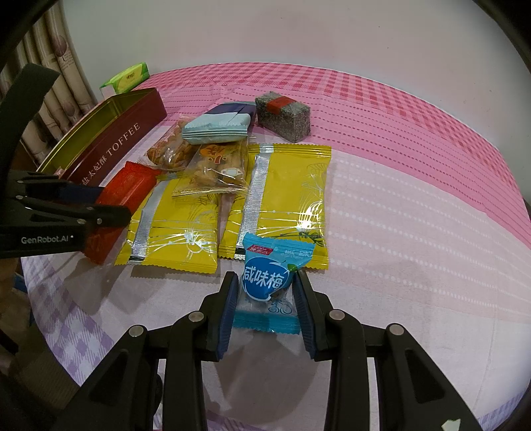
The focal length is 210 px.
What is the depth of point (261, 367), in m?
0.100
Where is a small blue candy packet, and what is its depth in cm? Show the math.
Pixel: (271, 259)
Opposite edges: (270, 299), (279, 238)
Size in pixels = sqrt((279 - 270)**2 + (299 - 238)**2) = 62 px
True size ~ 3.4 cm
Distance = focal length * true size / size in pixels = 210 * 3.4 / 62 = 11.5 cm
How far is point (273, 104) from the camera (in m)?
0.177
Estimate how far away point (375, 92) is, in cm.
27.1
